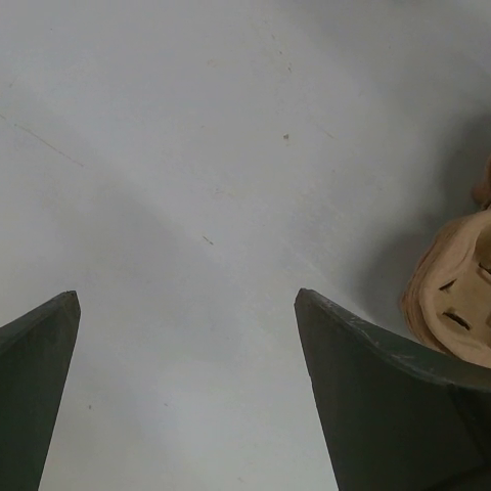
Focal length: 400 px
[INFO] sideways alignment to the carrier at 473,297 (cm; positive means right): +19.8
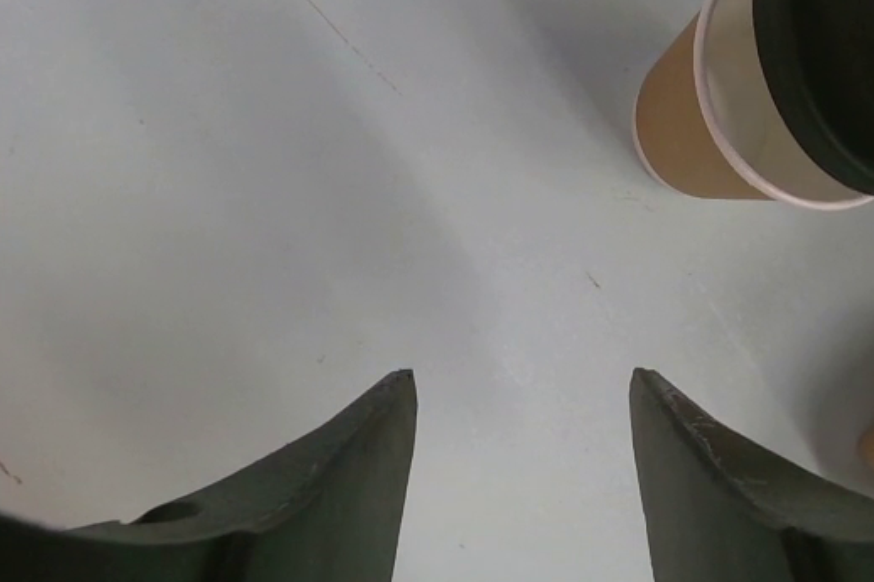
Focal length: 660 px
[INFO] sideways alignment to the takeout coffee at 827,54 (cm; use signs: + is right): +7.0
